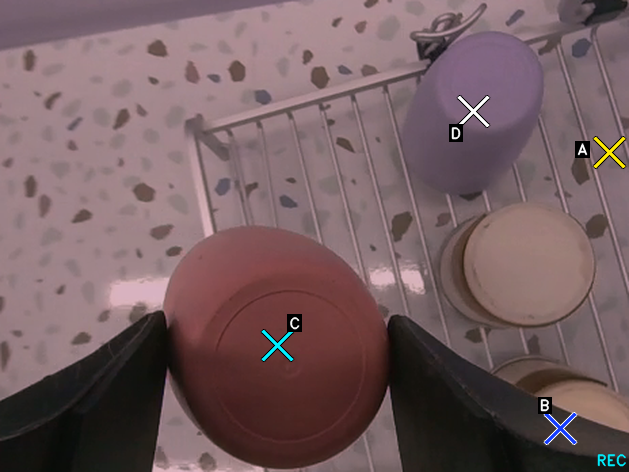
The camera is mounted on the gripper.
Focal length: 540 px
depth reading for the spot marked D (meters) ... 0.273
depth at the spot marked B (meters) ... 0.070
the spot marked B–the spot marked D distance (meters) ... 0.225
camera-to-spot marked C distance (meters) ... 0.124
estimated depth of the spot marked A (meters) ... 0.406
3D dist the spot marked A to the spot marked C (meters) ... 0.371
